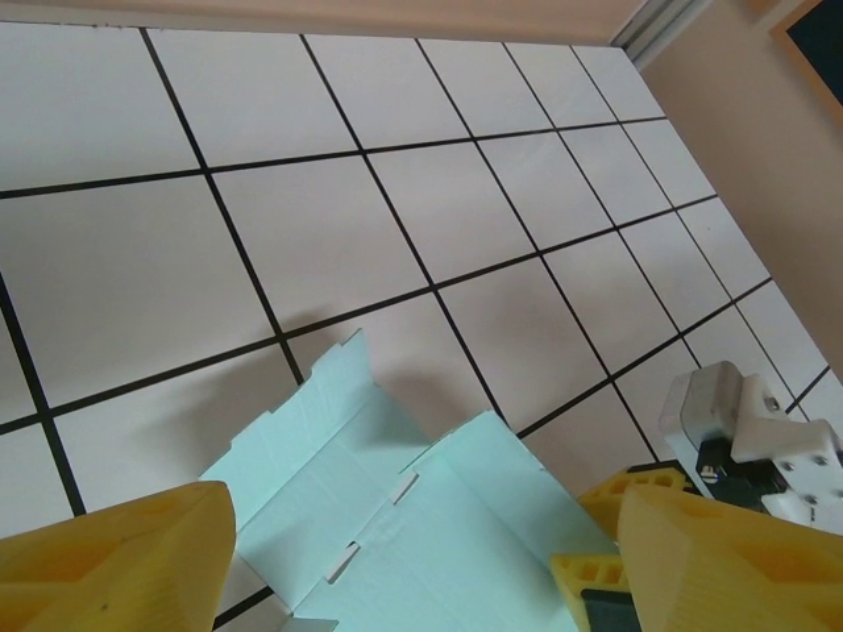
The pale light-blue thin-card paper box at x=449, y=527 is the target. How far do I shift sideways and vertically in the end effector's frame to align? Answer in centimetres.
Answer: right: 1.3 cm, down: 13.5 cm
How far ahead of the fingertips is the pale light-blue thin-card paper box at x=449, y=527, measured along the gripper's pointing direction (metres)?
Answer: roughly 0.117 m
